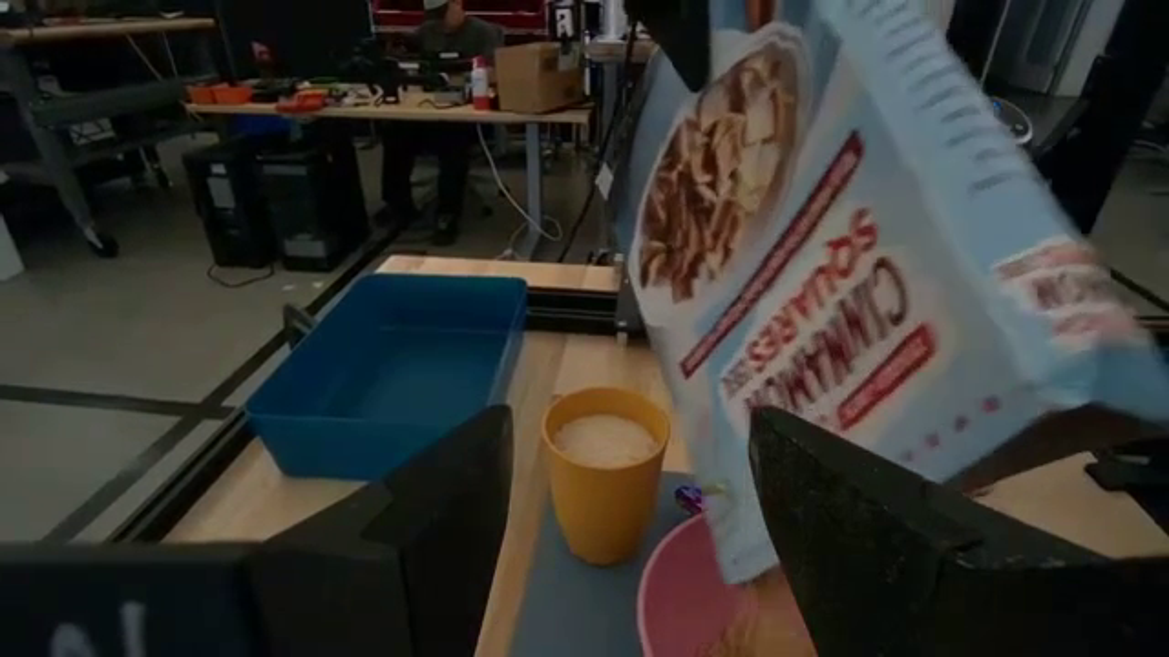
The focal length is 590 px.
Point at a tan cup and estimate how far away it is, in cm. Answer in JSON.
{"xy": [607, 469], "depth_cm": 33.7}
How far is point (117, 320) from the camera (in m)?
2.47
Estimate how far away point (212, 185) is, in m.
2.77
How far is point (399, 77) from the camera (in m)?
2.85
